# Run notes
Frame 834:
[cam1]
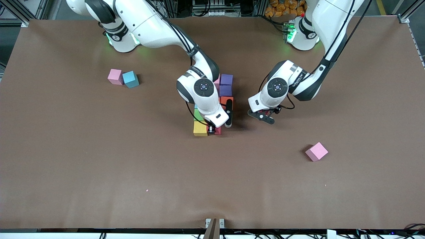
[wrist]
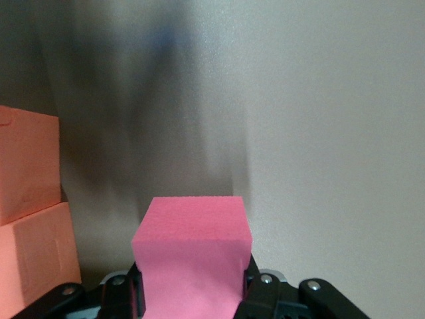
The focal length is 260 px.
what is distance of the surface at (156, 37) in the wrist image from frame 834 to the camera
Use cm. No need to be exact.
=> 19 centimetres
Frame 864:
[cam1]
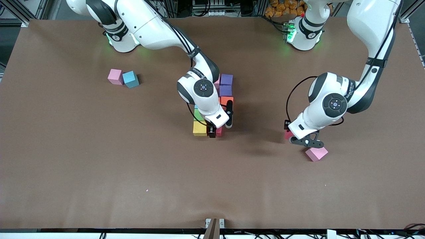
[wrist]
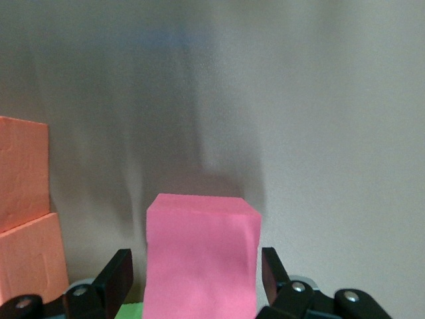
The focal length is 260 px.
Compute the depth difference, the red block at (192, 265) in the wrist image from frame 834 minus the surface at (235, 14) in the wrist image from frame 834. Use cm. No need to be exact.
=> -7 centimetres
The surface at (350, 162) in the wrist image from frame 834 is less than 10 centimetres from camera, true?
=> no
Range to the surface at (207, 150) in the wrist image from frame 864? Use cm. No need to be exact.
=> 19 centimetres
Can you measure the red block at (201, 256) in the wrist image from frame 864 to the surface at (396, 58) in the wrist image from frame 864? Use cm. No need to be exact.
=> 20 centimetres
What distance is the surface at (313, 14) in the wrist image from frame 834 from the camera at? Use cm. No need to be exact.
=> 19 centimetres
